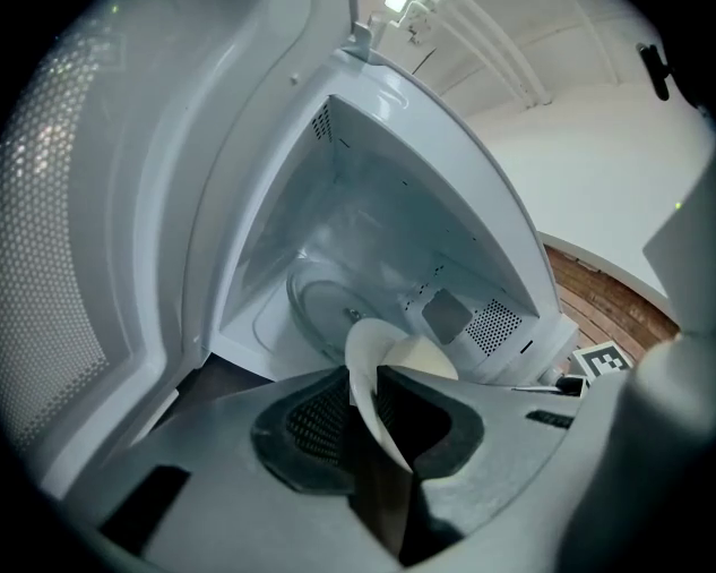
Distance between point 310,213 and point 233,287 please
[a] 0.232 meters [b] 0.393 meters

a

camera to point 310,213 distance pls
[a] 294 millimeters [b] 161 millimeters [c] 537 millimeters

a

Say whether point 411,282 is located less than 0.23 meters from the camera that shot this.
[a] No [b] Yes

a

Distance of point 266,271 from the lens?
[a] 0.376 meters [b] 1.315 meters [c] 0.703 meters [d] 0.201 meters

d

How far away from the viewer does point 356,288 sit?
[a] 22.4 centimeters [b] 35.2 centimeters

b

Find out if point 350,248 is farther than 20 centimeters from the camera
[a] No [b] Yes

b

